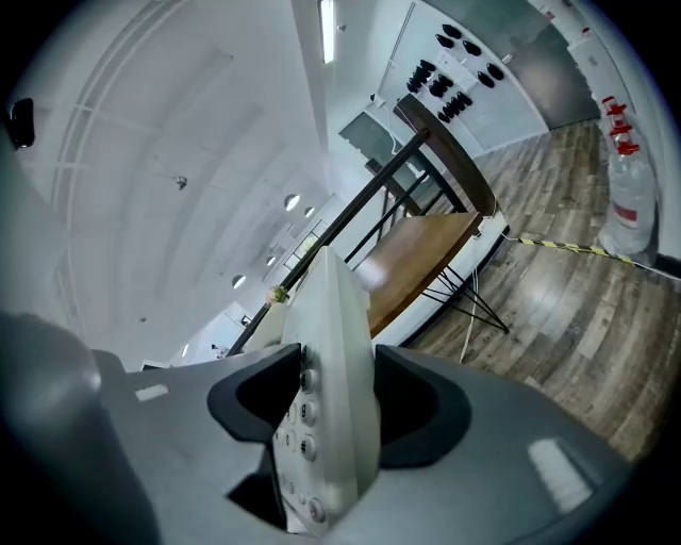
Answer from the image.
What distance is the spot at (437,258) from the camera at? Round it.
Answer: around 0.5 m
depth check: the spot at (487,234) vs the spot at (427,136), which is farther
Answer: the spot at (487,234)
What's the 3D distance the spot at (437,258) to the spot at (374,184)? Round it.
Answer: around 1.0 m
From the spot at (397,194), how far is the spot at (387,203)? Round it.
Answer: around 0.2 m
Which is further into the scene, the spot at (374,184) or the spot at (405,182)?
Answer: the spot at (405,182)
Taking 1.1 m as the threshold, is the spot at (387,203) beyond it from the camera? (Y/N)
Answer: Y
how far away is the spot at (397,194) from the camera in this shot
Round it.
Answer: around 2.5 m
